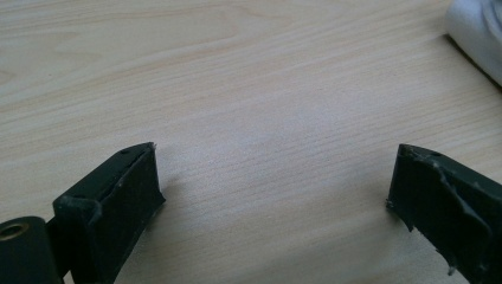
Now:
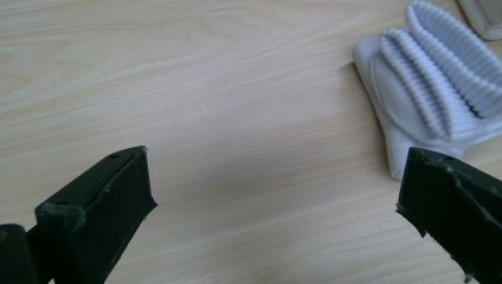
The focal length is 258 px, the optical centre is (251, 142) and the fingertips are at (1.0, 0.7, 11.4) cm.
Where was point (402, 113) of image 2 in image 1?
out of view
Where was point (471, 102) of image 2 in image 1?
out of view
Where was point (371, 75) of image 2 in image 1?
[486, 35]
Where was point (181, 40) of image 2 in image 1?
[217, 24]
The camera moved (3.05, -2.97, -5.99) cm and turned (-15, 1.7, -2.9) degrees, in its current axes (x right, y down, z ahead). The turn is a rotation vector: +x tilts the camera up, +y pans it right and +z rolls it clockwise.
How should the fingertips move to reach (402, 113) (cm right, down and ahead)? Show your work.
Same point in image 1: out of view, so can't triangulate
Depth ≈ 14.4 cm
Right of the camera = (x − centre x) × depth ÷ focal length = (402 − 251) × 14.4 ÷ 258 = 8.4 cm
Down from the camera = (y − centre y) × depth ÷ focal length = (113 − 142) × 14.4 ÷ 258 = -1.6 cm
From the fingertips = (right, down, depth) − fingertips = (8.4, -1.6, 14.4) − (1.0, 0.7, 11.4) = (7.4, -2.3, 3.0) cm
If I closed now, would that point be between the fingertips? no
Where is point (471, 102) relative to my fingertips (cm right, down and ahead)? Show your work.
Same point in image 1: out of view, so can't triangulate
Depth ≈ 12.9 cm
Right of the camera ≈ 11.2 cm
Down from the camera ≈ -2.0 cm
From the fingertips = (right, down, depth) − fingertips = (11.2, -2.0, 12.9) − (1.0, 0.7, 11.4) = (10.2, -2.7, 1.5) cm
If I closed now, would that point be between the fingertips? no
